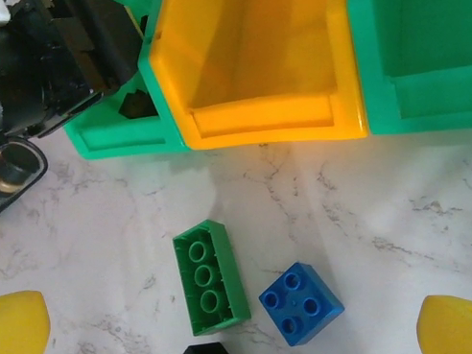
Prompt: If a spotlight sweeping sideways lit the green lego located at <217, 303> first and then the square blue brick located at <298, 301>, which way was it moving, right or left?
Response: Right

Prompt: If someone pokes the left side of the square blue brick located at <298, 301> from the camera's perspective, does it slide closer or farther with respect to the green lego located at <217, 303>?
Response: Farther

